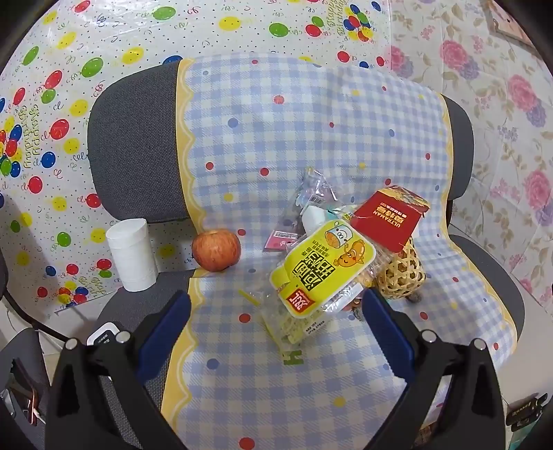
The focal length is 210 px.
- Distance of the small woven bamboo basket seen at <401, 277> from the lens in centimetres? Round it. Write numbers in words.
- Twenty-two centimetres
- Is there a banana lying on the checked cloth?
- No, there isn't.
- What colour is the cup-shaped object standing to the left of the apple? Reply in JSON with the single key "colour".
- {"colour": "white"}
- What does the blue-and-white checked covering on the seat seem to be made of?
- It seems to be made of fabric.
